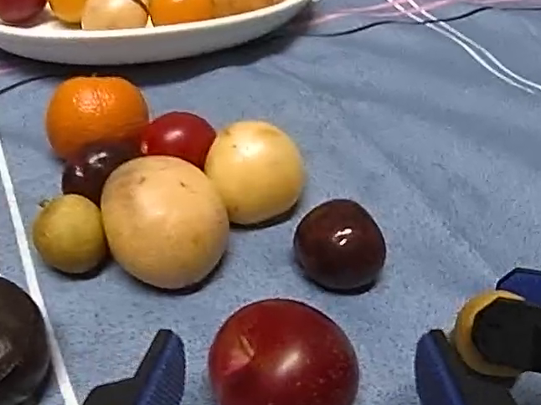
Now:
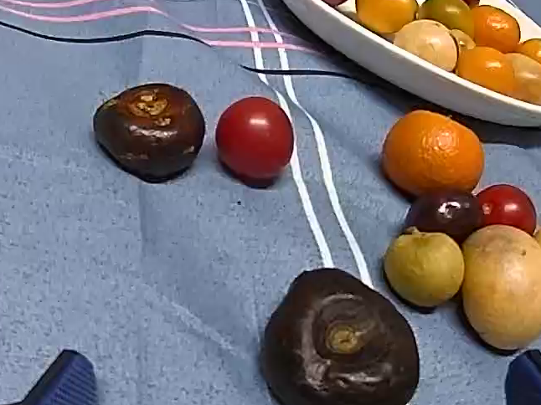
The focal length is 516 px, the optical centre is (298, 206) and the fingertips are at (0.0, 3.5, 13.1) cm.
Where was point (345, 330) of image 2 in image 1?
out of view
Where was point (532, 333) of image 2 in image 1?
[191, 260]
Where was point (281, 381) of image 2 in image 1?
out of view
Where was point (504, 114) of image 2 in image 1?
[211, 40]
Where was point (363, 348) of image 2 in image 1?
out of view
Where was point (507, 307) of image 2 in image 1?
[138, 244]
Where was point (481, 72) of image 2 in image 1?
[168, 11]
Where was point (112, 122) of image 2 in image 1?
out of view
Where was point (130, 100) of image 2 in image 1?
out of view
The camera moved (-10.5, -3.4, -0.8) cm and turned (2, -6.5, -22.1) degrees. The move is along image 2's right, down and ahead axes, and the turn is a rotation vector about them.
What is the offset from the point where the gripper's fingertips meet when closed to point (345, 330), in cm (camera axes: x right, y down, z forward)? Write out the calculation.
In image 1: out of view, so can't triangulate
Depth by eye ≈ 14.2 cm
Right of the camera = (x − centre x) × depth ÷ focal length = (345 − 298) × 14.2 ÷ 516 = 1.3 cm
Down from the camera = (y − centre y) × depth ÷ focal length = (330 − 206) × 14.2 ÷ 516 = 3.4 cm
Offset = (right, down, depth) − fingertips = (1.3, 3.4, 14.2) − (0.0, 3.5, 13.1) = (1.3, -0.1, 1.1) cm
If I closed now, would that point be between the fingertips? maybe
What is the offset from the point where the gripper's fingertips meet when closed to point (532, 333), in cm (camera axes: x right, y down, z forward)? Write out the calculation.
In image 1: (191, 260)
Lens distortion: too large to triangulate
Depth by eye ≈ 16.6 cm
Right of the camera ≈ 8.3 cm
Down from the camera ≈ 4.5 cm
Offset = (right, down, depth) − fingertips = (8.3, 4.5, 16.6) − (0.0, 3.5, 13.1) = (8.3, 1.0, 3.5) cm
If I closed now, would that point be between the fingertips? no
